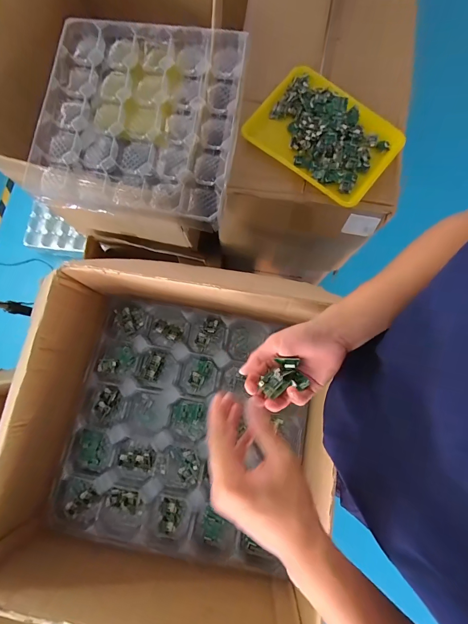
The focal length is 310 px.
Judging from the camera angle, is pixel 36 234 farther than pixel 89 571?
Yes

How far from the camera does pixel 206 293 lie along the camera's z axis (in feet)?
1.551

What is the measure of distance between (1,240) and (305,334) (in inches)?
66.36

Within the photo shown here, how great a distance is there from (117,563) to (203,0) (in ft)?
3.841

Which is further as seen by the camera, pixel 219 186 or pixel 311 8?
pixel 311 8

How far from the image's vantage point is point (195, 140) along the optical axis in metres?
0.627

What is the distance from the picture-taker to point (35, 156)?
2.039 feet

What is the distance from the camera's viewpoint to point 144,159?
2.128 feet

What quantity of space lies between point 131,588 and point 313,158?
87.8 cm

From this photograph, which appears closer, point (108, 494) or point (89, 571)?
point (89, 571)

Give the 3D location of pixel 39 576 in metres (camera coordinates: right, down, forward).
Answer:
(-0.266, 0.362, 0.419)

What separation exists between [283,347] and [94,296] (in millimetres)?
367

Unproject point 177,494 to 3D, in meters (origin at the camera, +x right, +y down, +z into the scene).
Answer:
(-0.096, 0.307, 0.517)

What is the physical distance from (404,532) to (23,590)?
474 mm

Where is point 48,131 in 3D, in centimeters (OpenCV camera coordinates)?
(-38.1, -37.2, 63.1)

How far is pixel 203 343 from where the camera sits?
0.576 meters

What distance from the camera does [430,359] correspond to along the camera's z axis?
0.294 meters

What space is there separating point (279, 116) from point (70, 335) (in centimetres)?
69.1

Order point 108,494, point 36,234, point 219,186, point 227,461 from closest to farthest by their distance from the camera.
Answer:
point 227,461 < point 108,494 < point 219,186 < point 36,234

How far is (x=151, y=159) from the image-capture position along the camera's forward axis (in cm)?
64.2

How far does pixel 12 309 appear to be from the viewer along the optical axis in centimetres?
101.8

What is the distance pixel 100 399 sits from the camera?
556 millimetres

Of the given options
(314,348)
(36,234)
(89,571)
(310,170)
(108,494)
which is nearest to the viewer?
(314,348)
